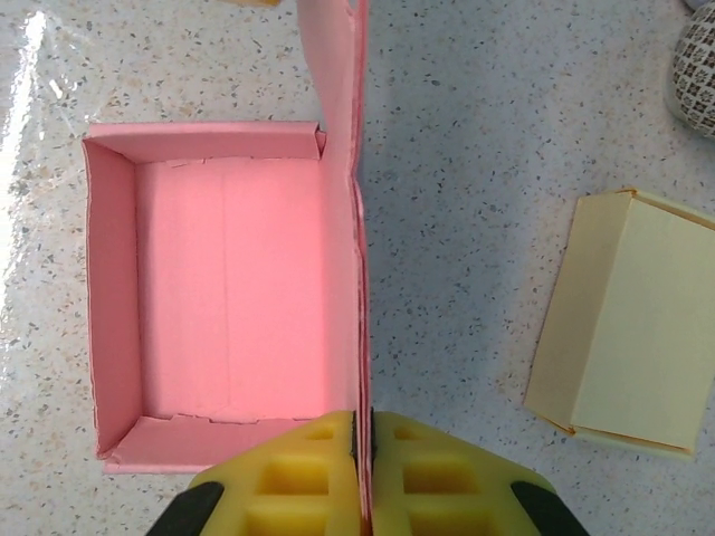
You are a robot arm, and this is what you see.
Would going 60 mm forward leave the gripper's fingertips short of the pale yellow box seen at (623, 371)? Write 1 for yes and 0 for no.
1
The gripper should back off from the pink box seen at (227, 237); which way should it move sideways?
Right.
When the pink box seen at (227, 237) is moved to the pale yellow box seen at (623, 371), does it go right or left in the photo?
Right.
Moving the gripper 320 mm ahead, are its fingertips carried past the pink box seen at (227, 237)? Write 1 for yes and 0 for no.
1
In the image, to move the pink box seen at (227, 237) to the pale yellow box seen at (623, 371), is the direction down or up?
Down.
